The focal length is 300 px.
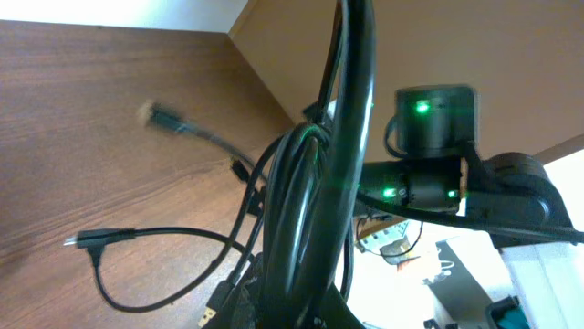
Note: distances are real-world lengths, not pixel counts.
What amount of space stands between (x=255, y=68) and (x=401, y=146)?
0.83 m

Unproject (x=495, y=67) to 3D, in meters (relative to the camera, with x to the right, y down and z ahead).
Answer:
(0.475, -0.229, 0.688)

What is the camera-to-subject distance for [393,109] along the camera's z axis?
834 mm

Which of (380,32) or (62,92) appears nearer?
(62,92)

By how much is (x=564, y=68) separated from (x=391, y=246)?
206.0cm

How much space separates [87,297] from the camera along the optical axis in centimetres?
40.7

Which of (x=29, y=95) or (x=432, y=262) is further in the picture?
(x=432, y=262)

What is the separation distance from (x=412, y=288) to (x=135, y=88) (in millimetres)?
2636

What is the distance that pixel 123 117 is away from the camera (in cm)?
59.4

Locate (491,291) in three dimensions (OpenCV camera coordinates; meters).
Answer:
(1.674, 1.068, 2.469)

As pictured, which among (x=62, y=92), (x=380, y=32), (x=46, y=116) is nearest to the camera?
(x=46, y=116)

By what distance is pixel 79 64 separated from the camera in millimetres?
591

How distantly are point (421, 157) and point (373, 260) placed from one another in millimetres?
2292

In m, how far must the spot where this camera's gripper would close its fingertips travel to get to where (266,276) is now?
0.02

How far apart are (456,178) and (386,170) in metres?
0.06

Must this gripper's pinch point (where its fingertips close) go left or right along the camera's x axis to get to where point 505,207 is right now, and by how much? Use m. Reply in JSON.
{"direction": "right", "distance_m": 0.177}

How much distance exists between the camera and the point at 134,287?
45.1 cm

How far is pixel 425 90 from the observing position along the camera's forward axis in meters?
0.28

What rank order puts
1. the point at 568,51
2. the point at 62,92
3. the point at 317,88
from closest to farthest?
the point at 62,92 < the point at 568,51 < the point at 317,88

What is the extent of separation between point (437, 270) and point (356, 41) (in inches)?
116.13

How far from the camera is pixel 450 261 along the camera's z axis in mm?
2565

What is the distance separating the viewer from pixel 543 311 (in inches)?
10.47

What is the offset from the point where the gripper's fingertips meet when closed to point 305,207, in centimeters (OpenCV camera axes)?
(0.4, -2.2, -1.2)

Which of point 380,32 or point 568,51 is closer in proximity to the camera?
point 568,51

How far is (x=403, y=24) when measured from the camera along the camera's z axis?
758 millimetres

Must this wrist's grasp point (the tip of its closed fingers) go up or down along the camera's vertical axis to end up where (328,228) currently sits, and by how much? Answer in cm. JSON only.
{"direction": "up", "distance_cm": 1.9}

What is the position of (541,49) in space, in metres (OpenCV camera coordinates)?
(0.538, -0.249, 0.634)
